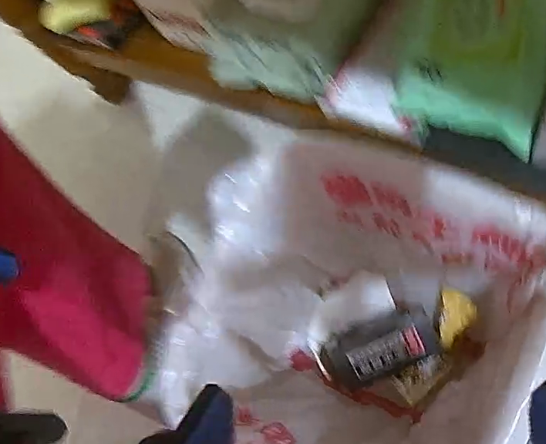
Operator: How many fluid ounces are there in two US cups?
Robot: Two US cups is 16 US fluid ounces.
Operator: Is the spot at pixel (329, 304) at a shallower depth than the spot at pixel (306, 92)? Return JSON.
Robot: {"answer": false}
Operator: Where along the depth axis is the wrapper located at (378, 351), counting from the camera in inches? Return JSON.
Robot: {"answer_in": 16.0}
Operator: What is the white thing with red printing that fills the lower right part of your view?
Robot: A plastic bag
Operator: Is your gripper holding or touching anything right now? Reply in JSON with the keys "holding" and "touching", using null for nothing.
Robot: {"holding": null, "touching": null}
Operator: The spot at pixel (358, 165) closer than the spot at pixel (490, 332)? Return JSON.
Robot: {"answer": true}
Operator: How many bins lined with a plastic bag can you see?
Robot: Just one
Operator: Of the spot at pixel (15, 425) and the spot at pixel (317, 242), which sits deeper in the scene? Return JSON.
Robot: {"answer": "spot at pixel (317, 242)"}
